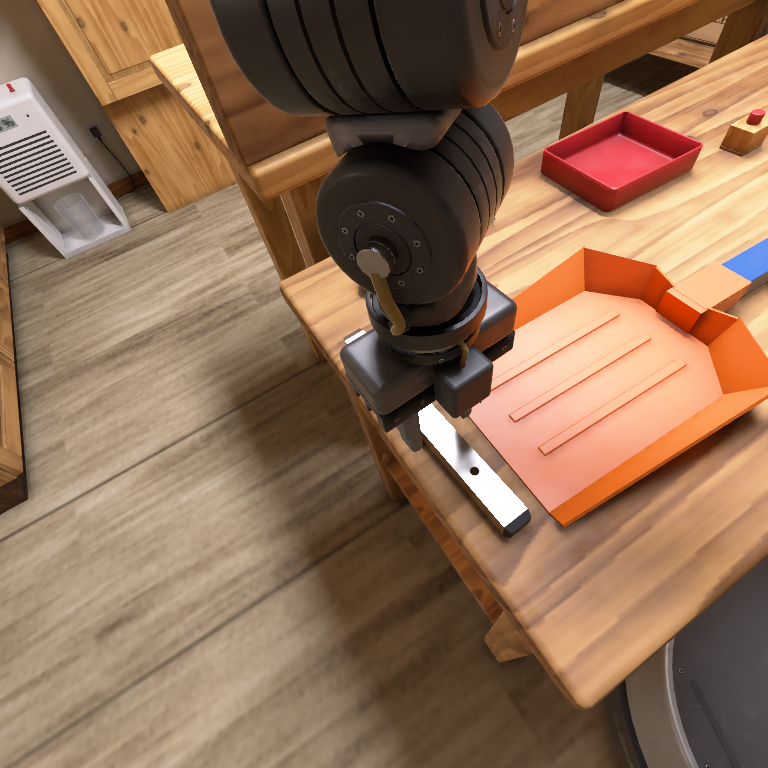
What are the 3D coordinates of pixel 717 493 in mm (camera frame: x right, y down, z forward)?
(267, 88, 341)

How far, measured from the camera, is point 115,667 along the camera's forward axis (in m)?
1.00

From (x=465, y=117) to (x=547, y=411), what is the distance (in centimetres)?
29.0

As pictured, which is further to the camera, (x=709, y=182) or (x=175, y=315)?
(x=175, y=315)

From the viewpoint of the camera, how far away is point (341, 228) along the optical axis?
0.591 feet

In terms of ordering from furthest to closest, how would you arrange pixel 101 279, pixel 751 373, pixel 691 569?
pixel 101 279 → pixel 751 373 → pixel 691 569

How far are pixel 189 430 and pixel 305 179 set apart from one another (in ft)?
3.47

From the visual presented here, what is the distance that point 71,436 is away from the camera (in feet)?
4.62

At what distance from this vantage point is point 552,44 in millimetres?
584

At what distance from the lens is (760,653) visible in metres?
0.66

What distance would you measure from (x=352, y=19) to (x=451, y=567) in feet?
3.51

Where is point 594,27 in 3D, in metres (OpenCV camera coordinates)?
(0.296, -0.501, 0.600)

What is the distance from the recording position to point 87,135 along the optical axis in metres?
2.04

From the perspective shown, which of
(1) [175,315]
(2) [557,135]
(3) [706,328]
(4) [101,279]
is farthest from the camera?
(2) [557,135]

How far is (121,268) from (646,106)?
6.577ft

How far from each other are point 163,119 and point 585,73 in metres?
1.81

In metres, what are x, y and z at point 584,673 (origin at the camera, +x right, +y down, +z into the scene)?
(0.136, 0.196, 0.290)

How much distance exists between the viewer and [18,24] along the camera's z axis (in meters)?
1.70

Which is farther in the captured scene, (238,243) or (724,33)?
(238,243)

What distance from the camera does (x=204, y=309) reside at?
5.476 feet

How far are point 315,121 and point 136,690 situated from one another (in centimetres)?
121.2

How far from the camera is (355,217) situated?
6.75 inches

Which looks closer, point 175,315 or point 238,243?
point 175,315
